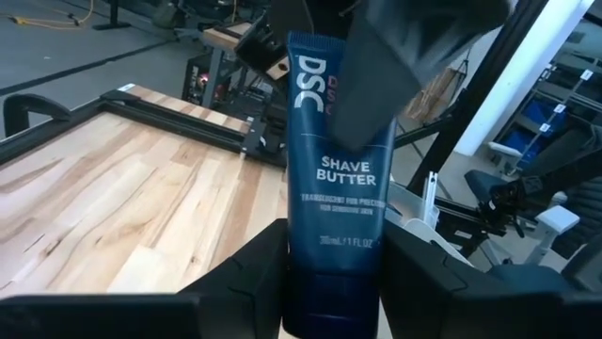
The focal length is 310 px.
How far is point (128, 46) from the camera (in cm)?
366.2
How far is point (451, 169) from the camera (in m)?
3.38
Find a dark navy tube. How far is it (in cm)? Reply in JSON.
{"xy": [337, 177], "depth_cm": 8.8}
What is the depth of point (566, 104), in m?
3.72
